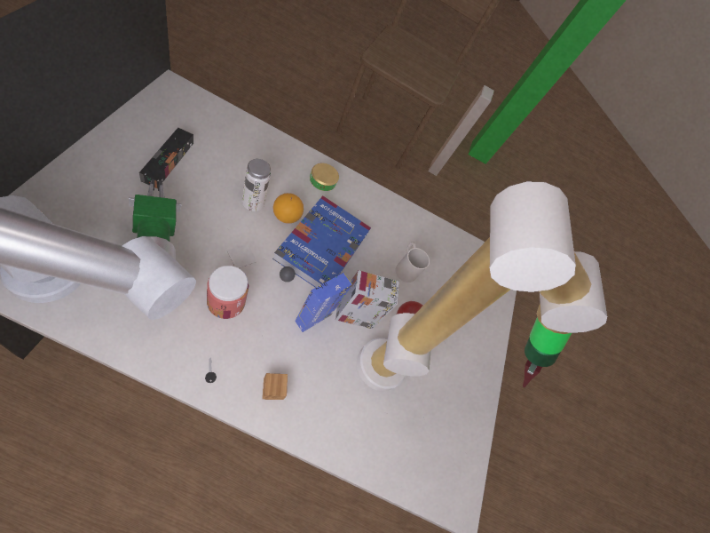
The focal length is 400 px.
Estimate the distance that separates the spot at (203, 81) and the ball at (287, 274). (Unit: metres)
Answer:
1.592 m
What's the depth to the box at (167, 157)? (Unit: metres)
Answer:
1.048 m
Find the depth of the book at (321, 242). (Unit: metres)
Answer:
1.079 m
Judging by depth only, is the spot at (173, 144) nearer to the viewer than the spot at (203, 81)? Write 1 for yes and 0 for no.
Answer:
1
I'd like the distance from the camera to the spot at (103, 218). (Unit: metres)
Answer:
0.957 m
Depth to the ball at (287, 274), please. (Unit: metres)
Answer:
0.997 m
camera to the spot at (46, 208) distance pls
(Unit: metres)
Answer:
0.925 m
